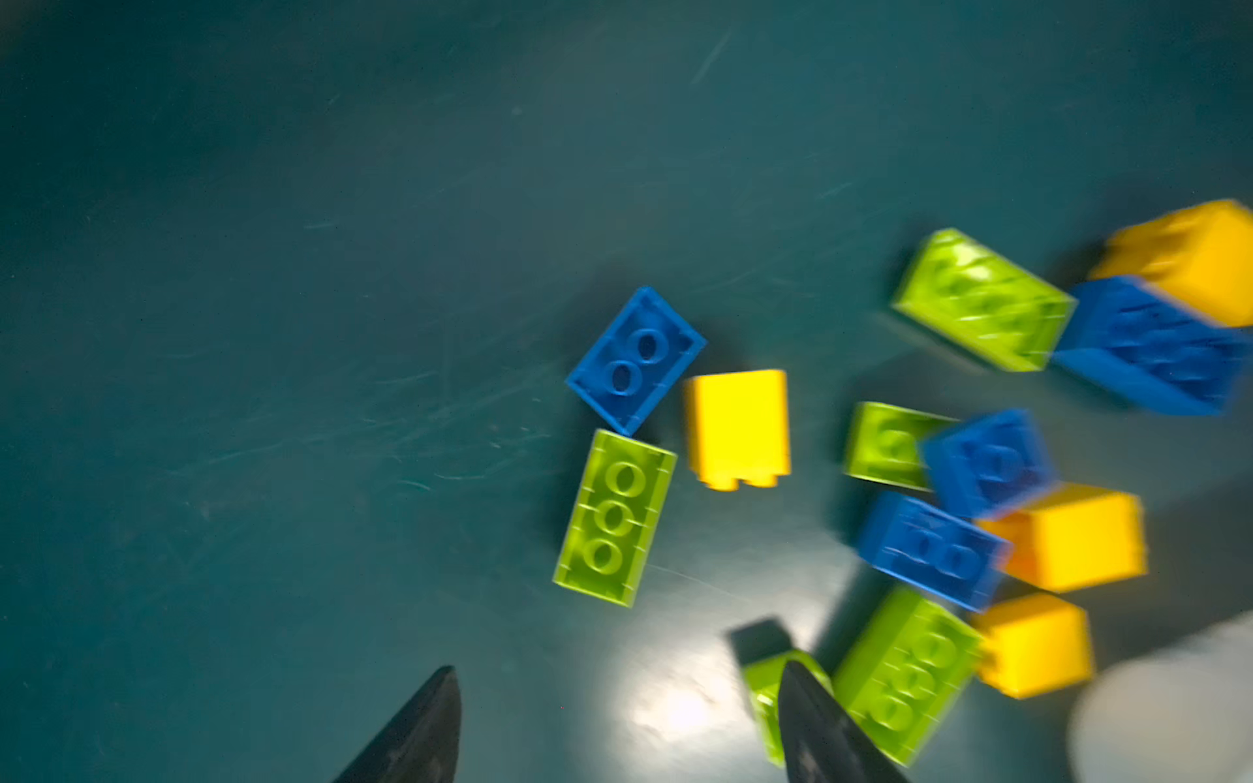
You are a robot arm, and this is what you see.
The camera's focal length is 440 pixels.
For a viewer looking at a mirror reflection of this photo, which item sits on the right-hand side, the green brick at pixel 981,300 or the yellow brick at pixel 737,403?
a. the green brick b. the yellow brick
b. the yellow brick
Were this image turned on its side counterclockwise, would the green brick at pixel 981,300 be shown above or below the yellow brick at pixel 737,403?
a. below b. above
b. above
